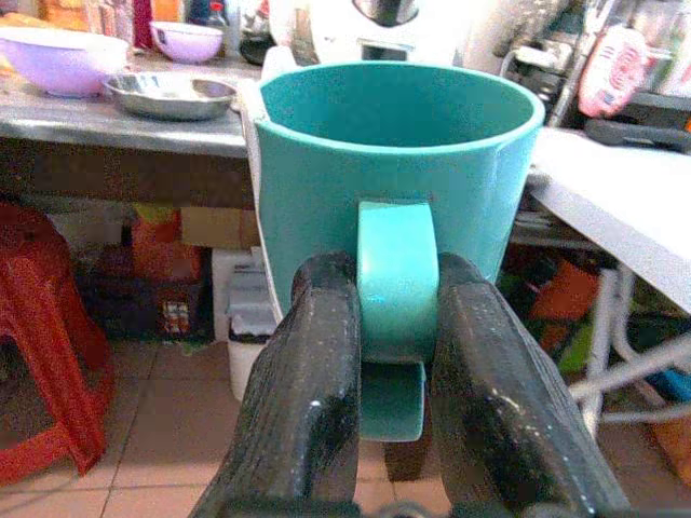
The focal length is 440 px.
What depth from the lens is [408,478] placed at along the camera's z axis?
0.956 meters

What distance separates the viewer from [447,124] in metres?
0.147

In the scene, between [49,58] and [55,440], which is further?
[55,440]

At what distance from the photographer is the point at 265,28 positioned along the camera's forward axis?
1010mm

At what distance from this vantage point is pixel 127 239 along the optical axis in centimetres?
116.8

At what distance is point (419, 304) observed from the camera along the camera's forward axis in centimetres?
7.6

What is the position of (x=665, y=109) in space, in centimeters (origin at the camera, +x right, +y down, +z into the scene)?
(67.2, -30.8, 92.3)

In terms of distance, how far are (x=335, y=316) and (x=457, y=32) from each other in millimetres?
1270

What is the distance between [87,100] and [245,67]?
0.480 m

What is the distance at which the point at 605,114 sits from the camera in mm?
850

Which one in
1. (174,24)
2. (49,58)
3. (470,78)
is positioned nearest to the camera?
(470,78)

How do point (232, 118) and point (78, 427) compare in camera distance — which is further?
point (78, 427)

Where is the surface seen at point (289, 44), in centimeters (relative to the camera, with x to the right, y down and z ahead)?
(-13.3, -50.7, 105.6)

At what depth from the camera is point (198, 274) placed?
116.4 cm

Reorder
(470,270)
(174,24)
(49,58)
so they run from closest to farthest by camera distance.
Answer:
(470,270) < (49,58) < (174,24)

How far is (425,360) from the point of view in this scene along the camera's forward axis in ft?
0.262

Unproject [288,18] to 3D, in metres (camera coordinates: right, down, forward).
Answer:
(-0.131, -0.552, 1.022)

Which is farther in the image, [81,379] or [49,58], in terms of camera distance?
[81,379]

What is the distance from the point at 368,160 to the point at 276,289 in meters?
0.059

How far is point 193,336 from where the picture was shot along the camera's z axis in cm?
123.3

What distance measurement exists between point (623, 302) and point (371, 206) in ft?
2.682

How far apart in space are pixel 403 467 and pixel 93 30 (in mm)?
1005

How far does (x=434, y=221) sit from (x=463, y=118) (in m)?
0.065
